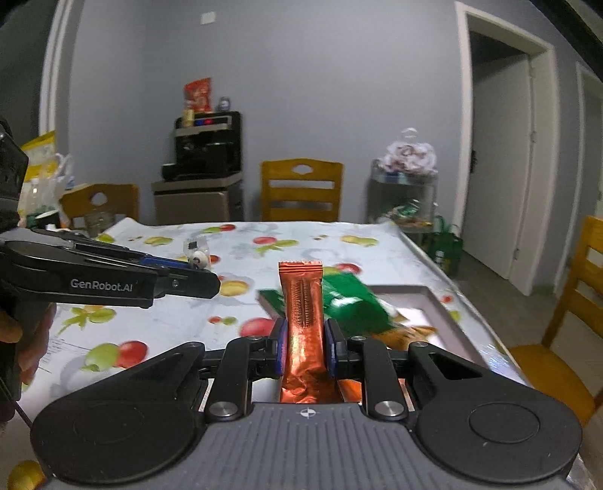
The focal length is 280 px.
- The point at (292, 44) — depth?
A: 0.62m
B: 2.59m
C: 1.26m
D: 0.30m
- C: 1.26m
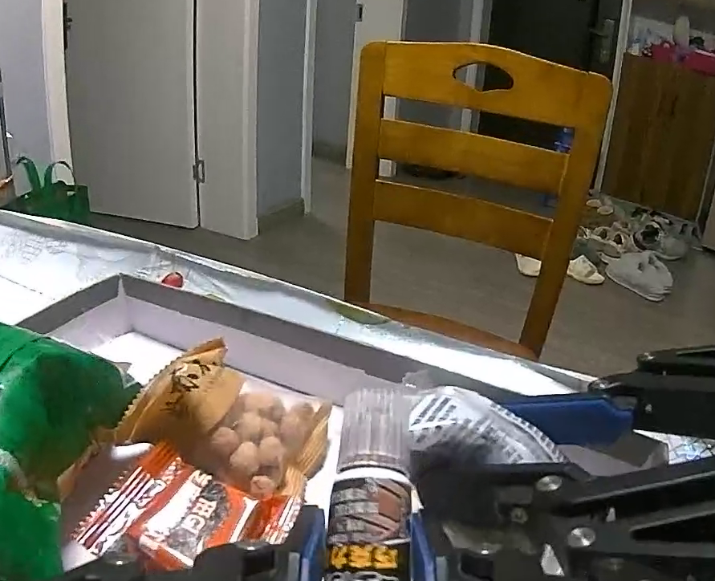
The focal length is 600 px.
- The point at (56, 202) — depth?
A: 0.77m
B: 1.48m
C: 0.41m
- B: 1.48m
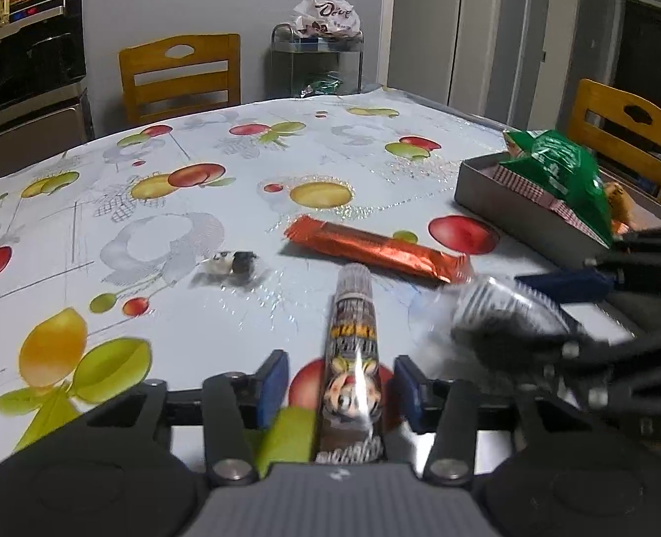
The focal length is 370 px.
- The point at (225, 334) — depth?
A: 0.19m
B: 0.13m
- A: 0.19m
